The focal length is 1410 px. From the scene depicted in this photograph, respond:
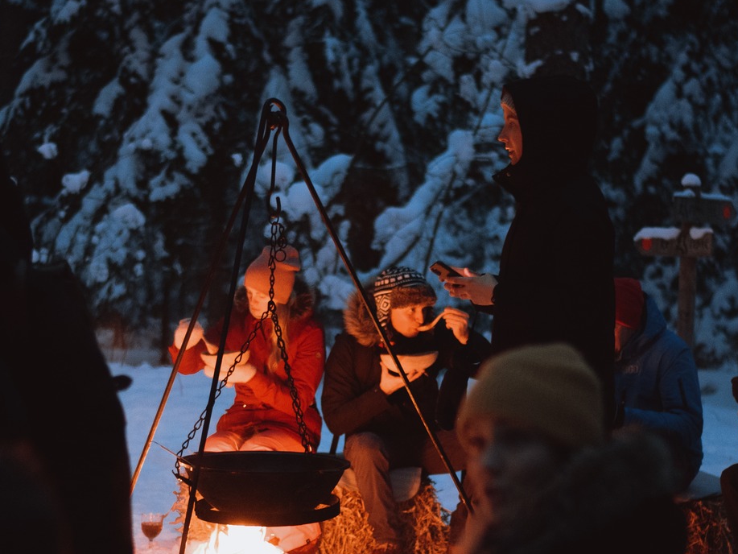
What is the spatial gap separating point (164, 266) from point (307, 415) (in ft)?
30.2

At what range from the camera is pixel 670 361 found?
7.35 meters

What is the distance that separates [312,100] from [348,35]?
1062 millimetres

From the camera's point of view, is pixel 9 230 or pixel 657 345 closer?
pixel 9 230

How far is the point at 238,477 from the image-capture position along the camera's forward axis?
6.07 m

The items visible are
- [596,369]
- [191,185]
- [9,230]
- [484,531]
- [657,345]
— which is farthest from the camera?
[191,185]

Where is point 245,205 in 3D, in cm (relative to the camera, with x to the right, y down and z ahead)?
(-58, -33, 663)

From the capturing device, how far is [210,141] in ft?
52.0

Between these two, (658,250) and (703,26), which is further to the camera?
(703,26)

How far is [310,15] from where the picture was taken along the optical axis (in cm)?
1582

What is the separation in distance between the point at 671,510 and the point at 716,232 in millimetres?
14635

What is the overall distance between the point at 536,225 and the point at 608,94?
485 inches

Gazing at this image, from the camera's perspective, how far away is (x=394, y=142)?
1644 centimetres

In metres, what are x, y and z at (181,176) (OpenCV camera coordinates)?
(-2.09, -1.11, 15.78)

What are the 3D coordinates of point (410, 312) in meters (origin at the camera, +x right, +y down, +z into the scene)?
(0.23, 0.20, 8.04)

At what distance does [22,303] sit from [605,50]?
14729 mm

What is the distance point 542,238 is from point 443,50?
1126 centimetres

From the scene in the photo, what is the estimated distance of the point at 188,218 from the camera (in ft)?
53.9

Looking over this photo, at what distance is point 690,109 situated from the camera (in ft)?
54.6

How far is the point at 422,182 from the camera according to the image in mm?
16896

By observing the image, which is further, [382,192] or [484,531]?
[382,192]

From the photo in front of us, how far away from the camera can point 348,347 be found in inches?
322

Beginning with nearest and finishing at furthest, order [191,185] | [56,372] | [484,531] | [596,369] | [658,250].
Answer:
[484,531], [56,372], [596,369], [658,250], [191,185]
